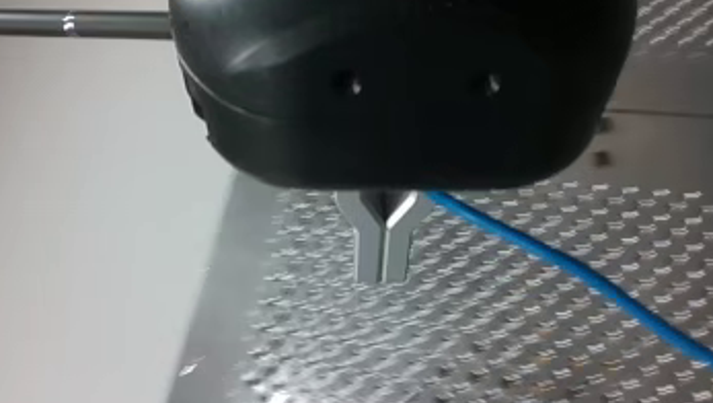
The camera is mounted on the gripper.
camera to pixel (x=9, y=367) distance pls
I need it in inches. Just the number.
18.7
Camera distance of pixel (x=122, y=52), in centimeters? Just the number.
64.8
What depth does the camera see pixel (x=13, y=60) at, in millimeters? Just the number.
661
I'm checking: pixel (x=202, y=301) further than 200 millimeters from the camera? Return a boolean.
true
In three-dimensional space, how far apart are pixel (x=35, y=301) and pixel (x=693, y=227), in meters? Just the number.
0.499
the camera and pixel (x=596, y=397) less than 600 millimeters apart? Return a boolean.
true
